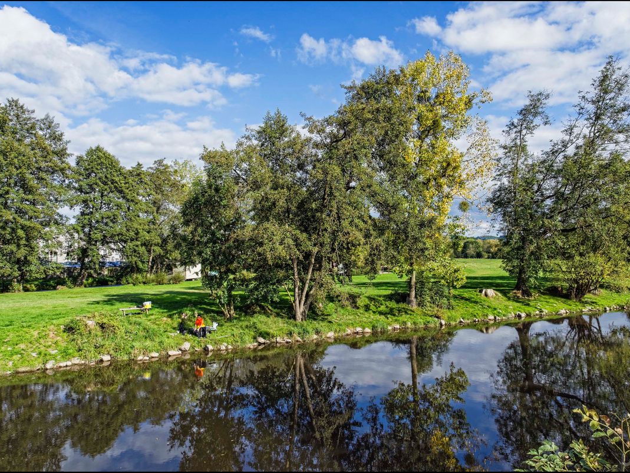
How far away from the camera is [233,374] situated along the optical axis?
20077mm

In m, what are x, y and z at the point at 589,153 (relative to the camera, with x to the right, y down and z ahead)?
(28.44, -8.66, 36.96)

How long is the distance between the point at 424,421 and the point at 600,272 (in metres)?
32.3

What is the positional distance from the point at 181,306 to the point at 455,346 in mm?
21281

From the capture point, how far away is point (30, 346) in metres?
20.6

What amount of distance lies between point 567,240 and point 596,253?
299cm

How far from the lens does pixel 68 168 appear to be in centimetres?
4982

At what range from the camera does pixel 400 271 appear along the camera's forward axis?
104ft

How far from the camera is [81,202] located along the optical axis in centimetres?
5058

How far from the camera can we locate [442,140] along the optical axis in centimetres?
3272

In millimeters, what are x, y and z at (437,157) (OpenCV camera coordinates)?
(11109, -7189, 32483)

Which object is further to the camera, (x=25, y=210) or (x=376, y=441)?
(x=25, y=210)

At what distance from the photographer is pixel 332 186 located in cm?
2439

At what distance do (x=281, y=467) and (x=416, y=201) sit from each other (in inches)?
940

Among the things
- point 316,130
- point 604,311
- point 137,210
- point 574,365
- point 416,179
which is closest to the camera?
point 574,365

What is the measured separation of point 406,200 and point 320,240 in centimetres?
879

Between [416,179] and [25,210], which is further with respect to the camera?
[25,210]

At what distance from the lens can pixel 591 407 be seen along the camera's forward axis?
1519 centimetres

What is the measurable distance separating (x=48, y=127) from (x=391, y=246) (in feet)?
161

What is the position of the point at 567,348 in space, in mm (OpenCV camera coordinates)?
(17435, 7732, 24589)

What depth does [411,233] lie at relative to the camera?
96.2 ft

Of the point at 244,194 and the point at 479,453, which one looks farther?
the point at 244,194

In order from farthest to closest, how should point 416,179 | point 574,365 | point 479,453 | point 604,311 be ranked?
point 604,311 > point 416,179 > point 574,365 > point 479,453
